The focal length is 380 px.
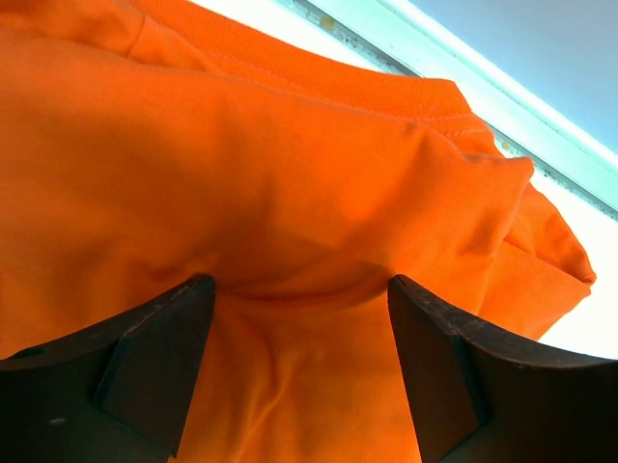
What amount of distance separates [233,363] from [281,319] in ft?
0.079

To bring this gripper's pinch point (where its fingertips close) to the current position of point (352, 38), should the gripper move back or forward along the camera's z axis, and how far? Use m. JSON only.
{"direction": "forward", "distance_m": 0.027}

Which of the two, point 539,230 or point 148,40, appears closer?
point 148,40

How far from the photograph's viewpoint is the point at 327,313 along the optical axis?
0.148m

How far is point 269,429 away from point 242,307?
0.049 metres

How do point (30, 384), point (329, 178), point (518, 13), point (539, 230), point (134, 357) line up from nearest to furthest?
point (30, 384)
point (134, 357)
point (329, 178)
point (518, 13)
point (539, 230)

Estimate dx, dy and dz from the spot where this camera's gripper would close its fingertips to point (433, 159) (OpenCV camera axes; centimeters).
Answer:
(5.4, -4.7, 0.1)

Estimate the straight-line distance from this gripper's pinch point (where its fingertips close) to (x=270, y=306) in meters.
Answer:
0.015

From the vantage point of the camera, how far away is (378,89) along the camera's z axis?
0.171 m

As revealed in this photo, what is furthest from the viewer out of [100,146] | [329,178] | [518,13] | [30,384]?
[518,13]

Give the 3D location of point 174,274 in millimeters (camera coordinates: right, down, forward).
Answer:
(-50, 13, 136)

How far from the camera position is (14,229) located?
115 mm

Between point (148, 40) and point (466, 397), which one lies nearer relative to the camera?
point (466, 397)

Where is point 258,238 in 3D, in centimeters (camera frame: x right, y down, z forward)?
(-2.0, 0.1, 13.9)

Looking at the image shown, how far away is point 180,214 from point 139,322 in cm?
4.8

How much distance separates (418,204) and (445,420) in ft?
0.276

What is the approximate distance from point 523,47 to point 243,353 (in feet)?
0.646

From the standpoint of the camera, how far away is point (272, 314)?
147 mm

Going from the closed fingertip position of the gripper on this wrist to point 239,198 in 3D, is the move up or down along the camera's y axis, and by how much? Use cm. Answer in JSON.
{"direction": "up", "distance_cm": 3.0}

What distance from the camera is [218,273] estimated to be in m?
0.142

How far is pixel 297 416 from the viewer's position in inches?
5.78

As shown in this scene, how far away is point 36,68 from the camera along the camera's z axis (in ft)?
0.372

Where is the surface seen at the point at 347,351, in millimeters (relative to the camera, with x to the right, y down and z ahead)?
(14, 45, 149)

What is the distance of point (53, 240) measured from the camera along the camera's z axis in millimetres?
119

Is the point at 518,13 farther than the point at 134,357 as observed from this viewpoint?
Yes

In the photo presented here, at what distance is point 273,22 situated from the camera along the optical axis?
0.539ft

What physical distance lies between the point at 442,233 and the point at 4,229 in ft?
0.497
